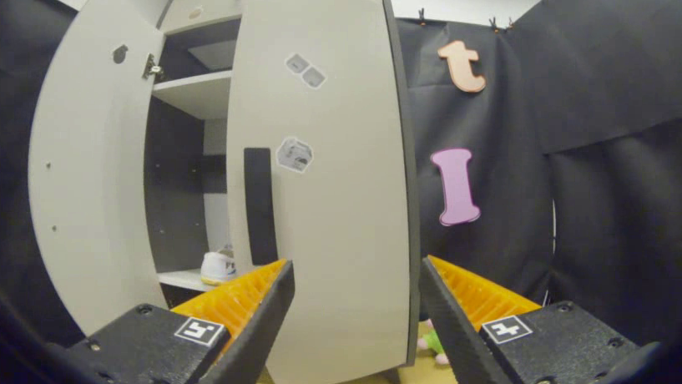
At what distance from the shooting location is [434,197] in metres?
0.909

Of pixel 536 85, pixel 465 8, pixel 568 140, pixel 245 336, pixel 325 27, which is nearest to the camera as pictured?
pixel 245 336

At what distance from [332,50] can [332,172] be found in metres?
0.225

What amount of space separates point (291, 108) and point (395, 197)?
0.706ft

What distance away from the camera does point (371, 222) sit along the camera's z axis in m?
0.393

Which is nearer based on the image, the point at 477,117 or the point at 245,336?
the point at 245,336

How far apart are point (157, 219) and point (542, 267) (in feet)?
4.422

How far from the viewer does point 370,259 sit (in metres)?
0.395

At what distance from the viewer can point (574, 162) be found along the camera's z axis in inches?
27.79

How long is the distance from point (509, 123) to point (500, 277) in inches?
27.97

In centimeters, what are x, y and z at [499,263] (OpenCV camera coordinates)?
(61.8, 34.3, 89.5)

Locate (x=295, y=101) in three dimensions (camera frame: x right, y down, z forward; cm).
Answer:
(-6.7, -14.9, 36.8)

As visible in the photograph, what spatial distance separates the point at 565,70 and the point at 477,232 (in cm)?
79.8

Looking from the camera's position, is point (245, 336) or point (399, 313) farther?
point (399, 313)

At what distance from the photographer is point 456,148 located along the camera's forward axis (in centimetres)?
90.1

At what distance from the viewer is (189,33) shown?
0.430m

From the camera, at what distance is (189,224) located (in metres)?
0.602

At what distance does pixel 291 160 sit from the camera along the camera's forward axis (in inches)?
14.62

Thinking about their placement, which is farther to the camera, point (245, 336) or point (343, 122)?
point (343, 122)

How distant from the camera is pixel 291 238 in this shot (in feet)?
1.235

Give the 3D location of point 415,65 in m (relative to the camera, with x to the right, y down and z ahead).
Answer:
(0.305, -0.579, 0.949)

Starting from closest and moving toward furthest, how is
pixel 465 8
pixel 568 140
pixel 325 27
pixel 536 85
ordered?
pixel 325 27, pixel 568 140, pixel 536 85, pixel 465 8

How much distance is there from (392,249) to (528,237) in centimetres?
84.1
